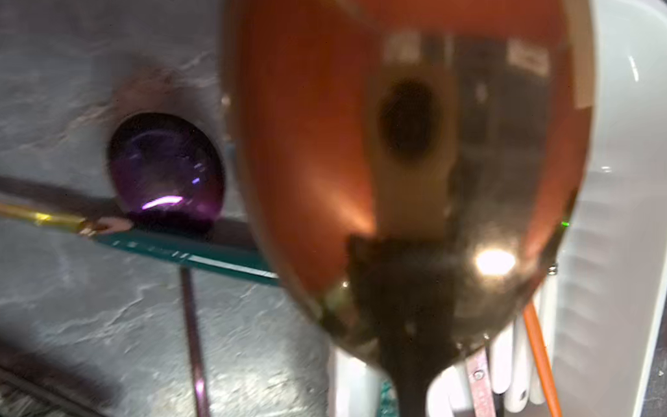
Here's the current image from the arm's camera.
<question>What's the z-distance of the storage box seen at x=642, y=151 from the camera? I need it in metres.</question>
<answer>Approximately 0.193 metres</answer>
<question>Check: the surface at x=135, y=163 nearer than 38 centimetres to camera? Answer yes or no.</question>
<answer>Yes</answer>
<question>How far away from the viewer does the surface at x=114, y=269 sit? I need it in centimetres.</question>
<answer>Approximately 19.7 centimetres</answer>
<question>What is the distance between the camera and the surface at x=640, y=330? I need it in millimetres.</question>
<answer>Approximately 192 millimetres</answer>
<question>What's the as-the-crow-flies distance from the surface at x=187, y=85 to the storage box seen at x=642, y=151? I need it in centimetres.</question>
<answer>Approximately 20.7 centimetres</answer>
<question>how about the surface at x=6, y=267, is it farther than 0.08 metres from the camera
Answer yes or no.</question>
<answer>Yes</answer>
